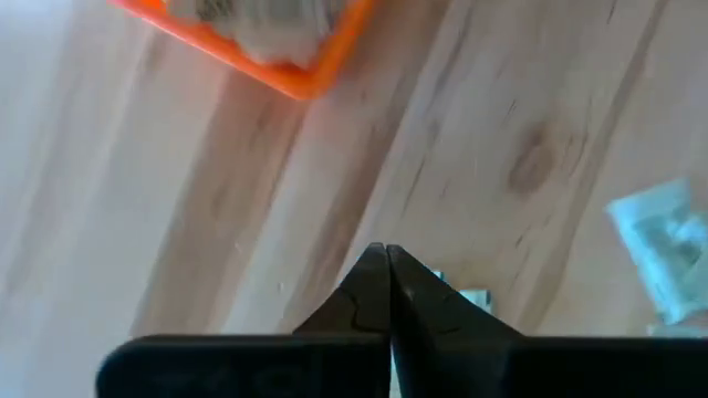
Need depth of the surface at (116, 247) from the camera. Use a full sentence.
Along the camera's viewing axis, the surface at (116, 247) is 18.2cm out.
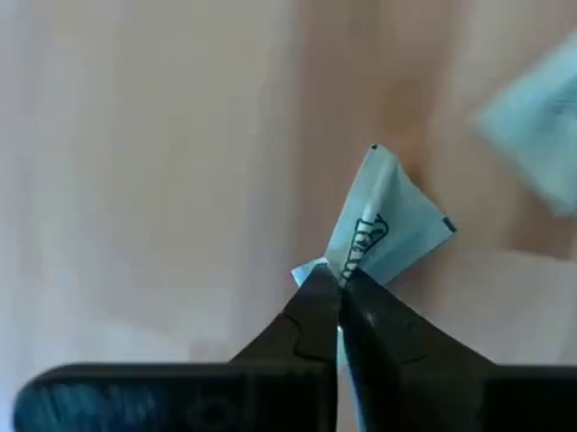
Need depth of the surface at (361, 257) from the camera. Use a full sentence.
Along the camera's viewing axis, the surface at (361, 257) is 9.9cm out.
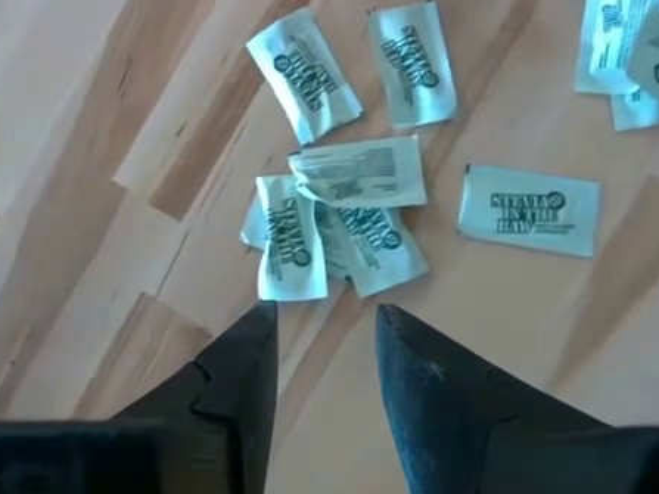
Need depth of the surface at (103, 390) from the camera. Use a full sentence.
Along the camera's viewing axis, the surface at (103, 390) is 23.5cm out.
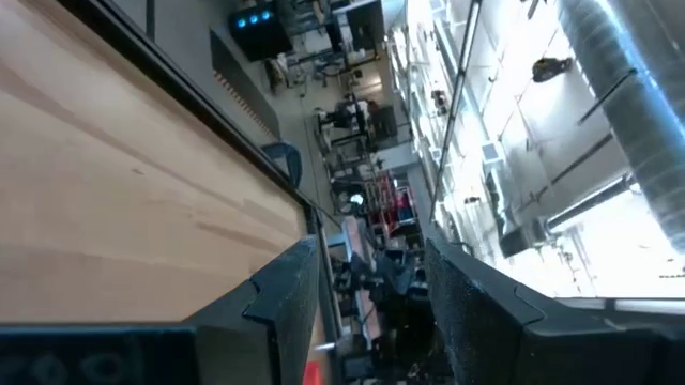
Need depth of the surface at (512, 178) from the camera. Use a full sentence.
Along the camera's viewing axis, the surface at (512, 178) is 351.4cm out.
